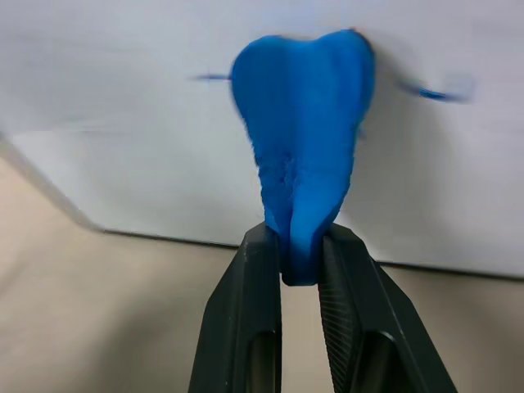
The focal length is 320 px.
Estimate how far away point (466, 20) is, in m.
0.070
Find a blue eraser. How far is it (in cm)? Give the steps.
Location: (303, 93)
Edges: (299, 41), (318, 265)
Apparent size = √((318 − 299)² + (265 − 41)²) = 225 px
Physical size ≈ 5.7 cm
Depth = focal length × physical size ÷ apparent size = 320 × 5.7 ÷ 225 = 8.1 cm
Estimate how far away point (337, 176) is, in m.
0.081
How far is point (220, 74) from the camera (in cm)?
9.6
